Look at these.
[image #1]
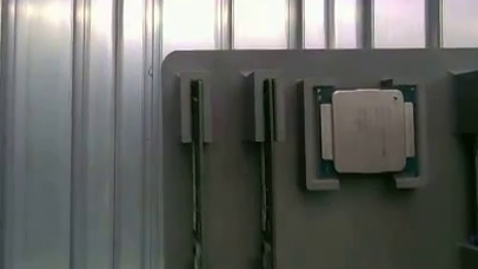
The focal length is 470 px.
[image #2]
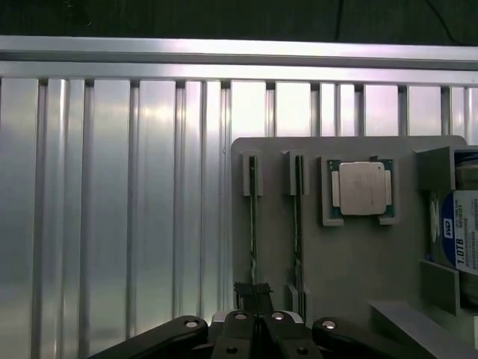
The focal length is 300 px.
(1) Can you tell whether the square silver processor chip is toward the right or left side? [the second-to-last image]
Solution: right
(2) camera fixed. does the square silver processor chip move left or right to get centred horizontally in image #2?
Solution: left
